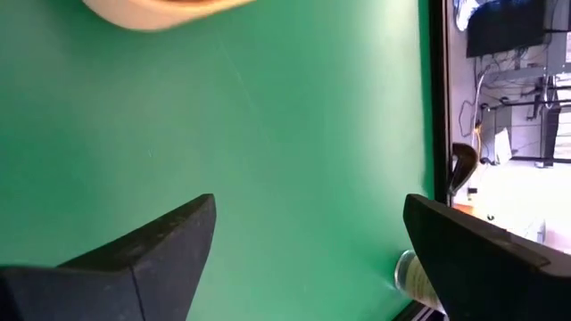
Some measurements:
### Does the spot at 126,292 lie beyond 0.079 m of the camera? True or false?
False

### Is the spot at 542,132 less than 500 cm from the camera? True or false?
True

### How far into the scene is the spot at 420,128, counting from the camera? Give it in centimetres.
About 38.5 cm

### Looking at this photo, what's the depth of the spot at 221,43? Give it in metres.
About 0.209 m

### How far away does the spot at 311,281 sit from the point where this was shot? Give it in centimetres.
About 28.1 cm

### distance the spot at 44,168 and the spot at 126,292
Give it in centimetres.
About 14.0 cm

